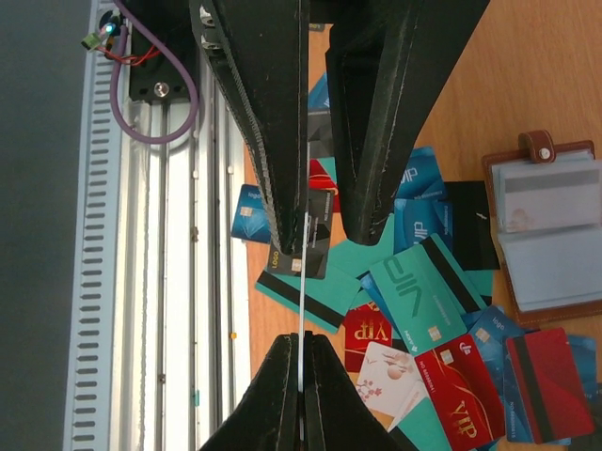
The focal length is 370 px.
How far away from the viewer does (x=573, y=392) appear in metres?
0.307

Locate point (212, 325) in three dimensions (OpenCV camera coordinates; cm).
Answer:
(-7.9, 9.4, 33.6)

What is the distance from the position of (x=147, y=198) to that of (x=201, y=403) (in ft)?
0.644

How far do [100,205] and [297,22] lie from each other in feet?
1.132

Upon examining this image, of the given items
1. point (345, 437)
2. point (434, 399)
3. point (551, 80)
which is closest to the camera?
point (345, 437)

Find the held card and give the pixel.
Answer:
[302,282]

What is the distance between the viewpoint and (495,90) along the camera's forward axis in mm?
368

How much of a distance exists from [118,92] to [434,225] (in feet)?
1.136

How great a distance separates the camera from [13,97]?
386mm

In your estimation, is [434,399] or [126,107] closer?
[434,399]

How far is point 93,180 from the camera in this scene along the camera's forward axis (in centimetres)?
36.4

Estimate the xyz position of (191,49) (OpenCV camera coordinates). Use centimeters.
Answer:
(-11.0, -17.9, 38.0)

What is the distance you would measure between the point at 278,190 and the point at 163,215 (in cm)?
29.3

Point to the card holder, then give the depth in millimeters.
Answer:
[539, 147], 323 millimeters

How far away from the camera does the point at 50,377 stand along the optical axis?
0.328m

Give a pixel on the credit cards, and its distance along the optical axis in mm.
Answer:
[414,282], 329 mm

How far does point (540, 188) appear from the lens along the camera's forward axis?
326mm

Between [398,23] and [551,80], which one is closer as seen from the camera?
[398,23]

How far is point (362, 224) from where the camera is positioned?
10.9 centimetres

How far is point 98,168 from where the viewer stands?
366mm
